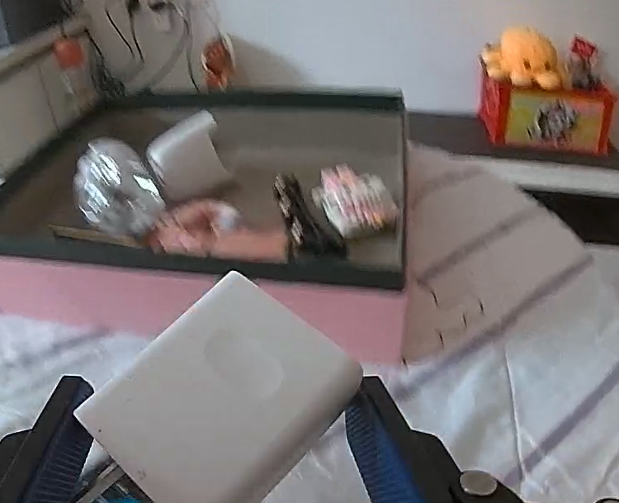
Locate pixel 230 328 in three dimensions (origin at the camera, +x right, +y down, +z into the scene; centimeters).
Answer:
(-1.6, 1.6, 10.4)

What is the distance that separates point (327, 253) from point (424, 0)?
108.7 cm

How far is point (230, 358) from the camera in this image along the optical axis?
0.328 ft

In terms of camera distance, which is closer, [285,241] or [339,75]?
[285,241]

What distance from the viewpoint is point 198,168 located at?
35.4 cm

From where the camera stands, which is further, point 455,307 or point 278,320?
point 455,307

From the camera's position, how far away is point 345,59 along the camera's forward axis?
126.8 centimetres

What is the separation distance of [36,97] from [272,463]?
124.3cm

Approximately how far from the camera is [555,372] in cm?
23.1

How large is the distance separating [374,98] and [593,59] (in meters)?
1.099

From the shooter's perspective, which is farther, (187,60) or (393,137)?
(187,60)

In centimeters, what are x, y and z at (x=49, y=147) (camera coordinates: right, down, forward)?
(-20.4, -8.5, 36.1)

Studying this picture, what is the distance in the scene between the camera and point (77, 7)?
1230 millimetres

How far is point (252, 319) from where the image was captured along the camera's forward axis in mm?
107

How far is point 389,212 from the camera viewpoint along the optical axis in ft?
1.052

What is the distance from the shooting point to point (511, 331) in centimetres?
25.6

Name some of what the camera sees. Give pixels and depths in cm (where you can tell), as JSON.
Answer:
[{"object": "white charger", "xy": [228, 404], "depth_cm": 9.4}, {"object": "pink box", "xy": [186, 296]}]

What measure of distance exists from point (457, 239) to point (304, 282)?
0.142 m
